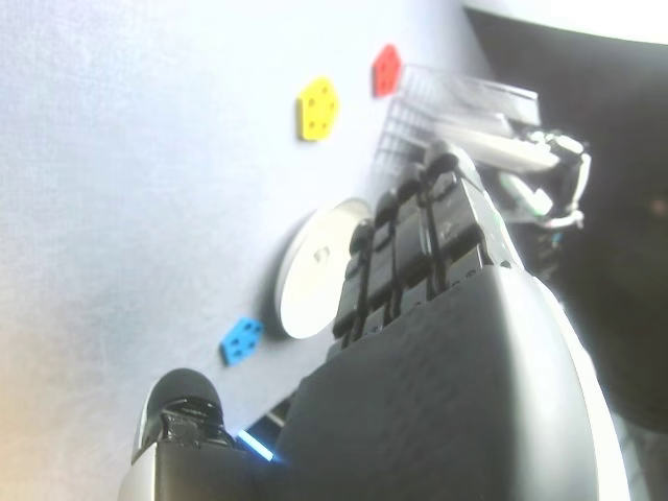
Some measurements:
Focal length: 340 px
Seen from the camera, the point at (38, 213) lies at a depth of 7 in.
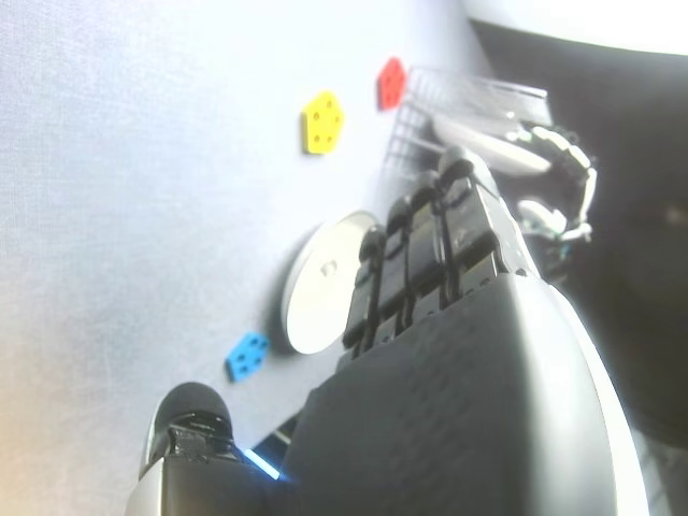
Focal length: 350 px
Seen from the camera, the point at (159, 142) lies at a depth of 9 in.
